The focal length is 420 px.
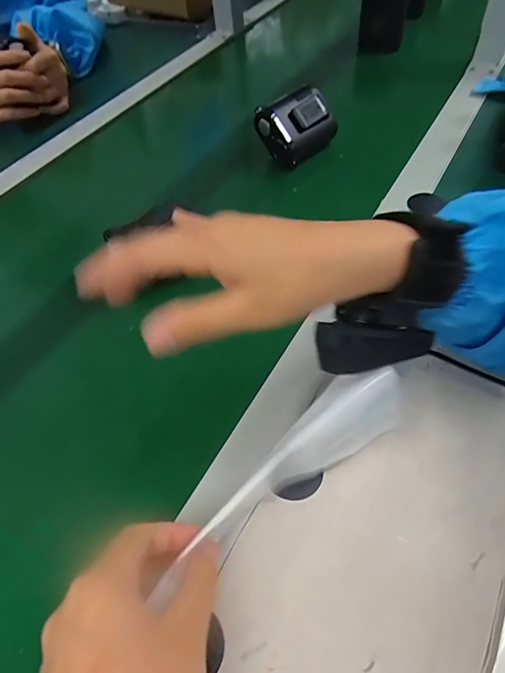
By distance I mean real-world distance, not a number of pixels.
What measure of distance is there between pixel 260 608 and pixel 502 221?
23.6 cm

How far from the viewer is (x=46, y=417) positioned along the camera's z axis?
0.555 m

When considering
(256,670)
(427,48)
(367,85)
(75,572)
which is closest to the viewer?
(256,670)

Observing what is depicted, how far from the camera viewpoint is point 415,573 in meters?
0.236

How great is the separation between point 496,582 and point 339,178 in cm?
94.1

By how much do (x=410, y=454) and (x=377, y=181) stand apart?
88.1cm

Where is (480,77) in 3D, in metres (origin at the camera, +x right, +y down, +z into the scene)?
(0.317, -0.360, 0.592)

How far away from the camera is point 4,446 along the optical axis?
1.722 feet

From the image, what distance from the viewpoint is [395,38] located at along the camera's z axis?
68.3 cm

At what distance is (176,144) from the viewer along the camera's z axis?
101.6 cm

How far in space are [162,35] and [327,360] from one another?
2.862 ft

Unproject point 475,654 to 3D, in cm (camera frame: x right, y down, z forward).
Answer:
(11.1, 15.9, 21.2)

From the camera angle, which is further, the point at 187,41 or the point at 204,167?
the point at 204,167

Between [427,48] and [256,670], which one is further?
[427,48]

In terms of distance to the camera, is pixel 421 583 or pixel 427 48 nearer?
pixel 421 583

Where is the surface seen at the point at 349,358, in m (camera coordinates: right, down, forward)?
(0.053, 0.012, 0.232)

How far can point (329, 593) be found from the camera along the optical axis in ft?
0.770

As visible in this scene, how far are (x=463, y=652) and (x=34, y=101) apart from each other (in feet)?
2.445

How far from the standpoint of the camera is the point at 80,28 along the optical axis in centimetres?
70.7

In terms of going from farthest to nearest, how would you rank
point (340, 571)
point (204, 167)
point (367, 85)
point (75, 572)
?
point (204, 167) > point (367, 85) > point (75, 572) > point (340, 571)

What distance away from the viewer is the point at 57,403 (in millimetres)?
565

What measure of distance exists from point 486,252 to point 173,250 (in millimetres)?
151

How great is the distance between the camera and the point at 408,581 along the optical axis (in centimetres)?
23.4
